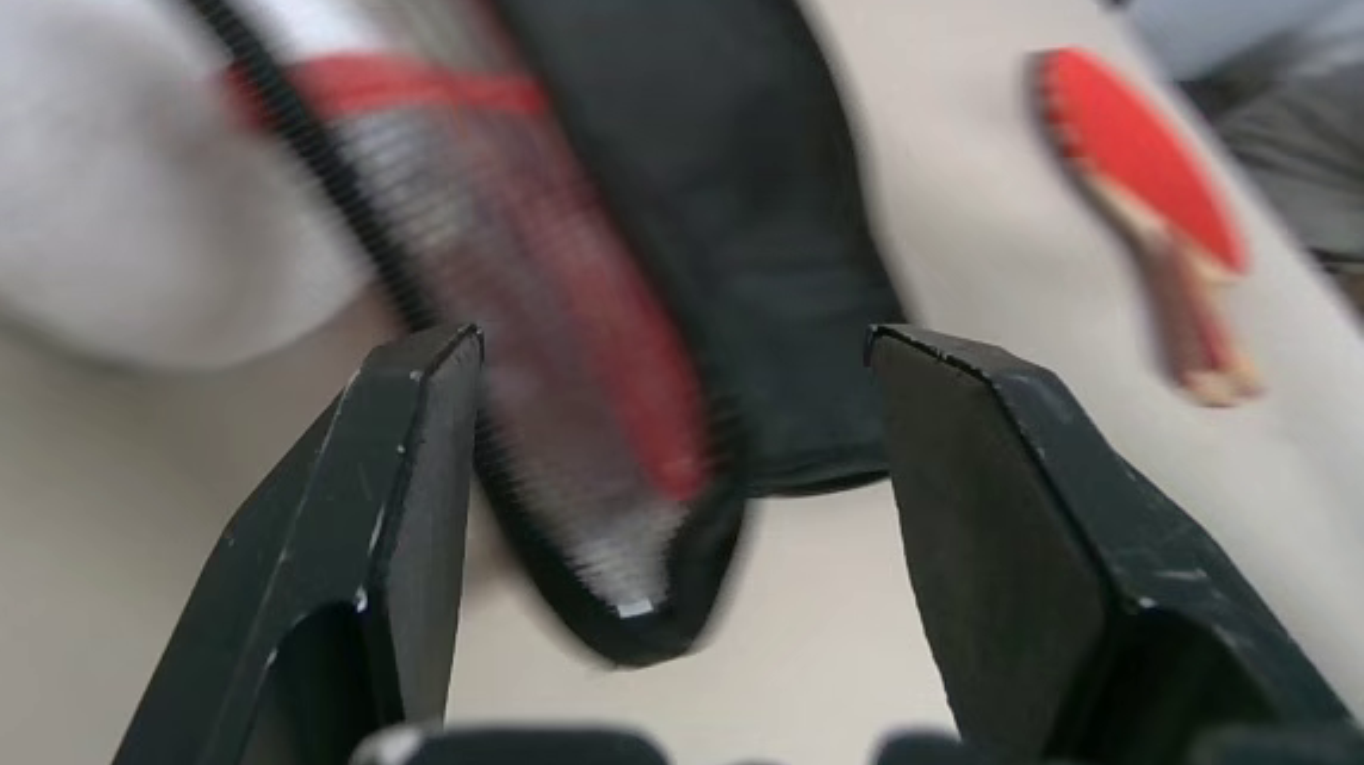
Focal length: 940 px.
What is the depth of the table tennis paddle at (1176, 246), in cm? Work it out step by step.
Actual size ≈ 20.2 cm
Edge pixels: (1078, 51), (1251, 394)
Apparent size = √((1251 − 1078)² + (394 − 51)²) = 384 px
Distance = focal length × actual size / apparent size = 940 × 20.2 / 384 = 49.4 cm
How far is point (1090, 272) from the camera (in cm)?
41.2
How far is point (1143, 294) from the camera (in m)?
0.430
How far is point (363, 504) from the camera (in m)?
0.066
